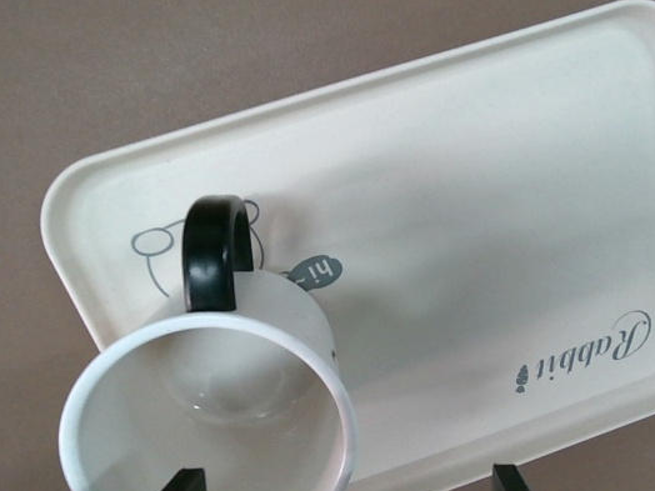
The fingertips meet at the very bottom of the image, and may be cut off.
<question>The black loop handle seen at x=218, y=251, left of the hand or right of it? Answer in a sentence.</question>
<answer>To reach the black loop handle seen at x=218, y=251, the hand has to go left.</answer>
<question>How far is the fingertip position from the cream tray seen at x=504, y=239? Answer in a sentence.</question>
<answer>The cream tray seen at x=504, y=239 sits 14.2 centimetres from the gripper's fingertips.</answer>
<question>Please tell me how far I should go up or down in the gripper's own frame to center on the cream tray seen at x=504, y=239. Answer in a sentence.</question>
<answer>For the arm to point straight at the cream tray seen at x=504, y=239, its up/down shift in the gripper frame is 8.2 centimetres up.</answer>
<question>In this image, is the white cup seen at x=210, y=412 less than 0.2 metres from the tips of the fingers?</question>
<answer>Yes</answer>
